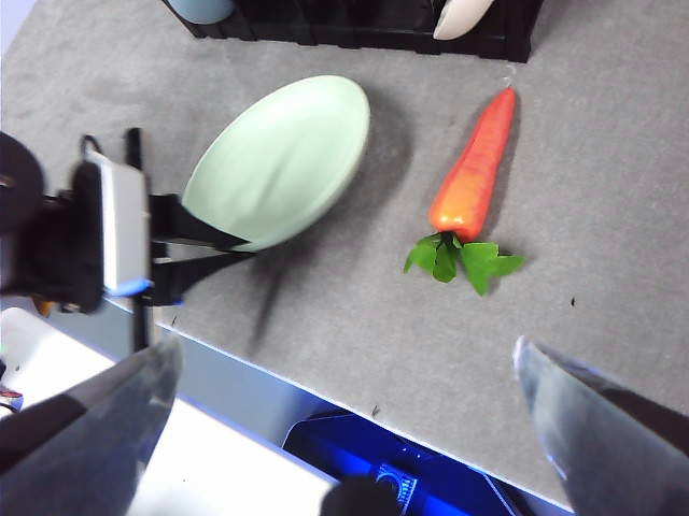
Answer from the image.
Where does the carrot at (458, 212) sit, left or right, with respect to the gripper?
Right
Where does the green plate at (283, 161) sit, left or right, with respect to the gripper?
Left
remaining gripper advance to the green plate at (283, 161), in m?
Approx. 0.369 m
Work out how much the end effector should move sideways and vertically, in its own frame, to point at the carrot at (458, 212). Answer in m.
0.078 m right; 0.026 m down
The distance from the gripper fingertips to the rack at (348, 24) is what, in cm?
Approx. 42.0 cm
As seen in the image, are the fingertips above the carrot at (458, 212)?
No
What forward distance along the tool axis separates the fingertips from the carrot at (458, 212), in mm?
Approx. 229 mm
